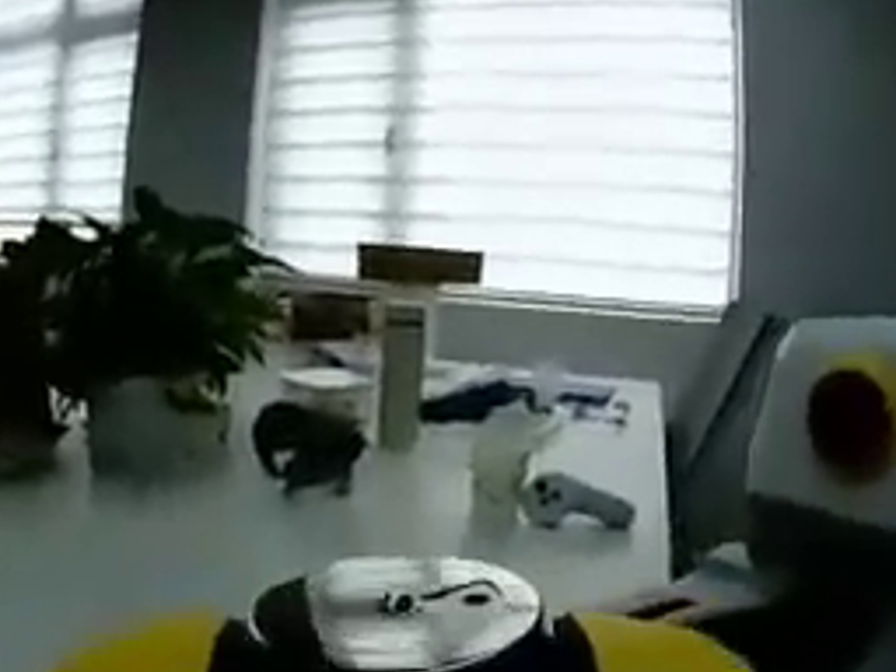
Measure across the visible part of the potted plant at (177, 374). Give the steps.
Actual size ≈ 32.5 cm
Edges: (127, 219), (205, 459)
Size in pixels = √((205 − 127)² + (459 − 219)²) = 252 px
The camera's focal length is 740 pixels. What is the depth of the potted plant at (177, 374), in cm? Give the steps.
Depth = focal length × actual size ÷ size in pixels = 740 × 32.5 ÷ 252 = 95.4 cm
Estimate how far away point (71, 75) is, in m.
3.097
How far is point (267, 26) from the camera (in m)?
2.654
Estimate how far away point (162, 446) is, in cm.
87.7
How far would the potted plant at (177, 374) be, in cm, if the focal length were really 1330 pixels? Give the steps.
Depth = focal length × actual size ÷ size in pixels = 1330 × 32.5 ÷ 252 = 171.5 cm
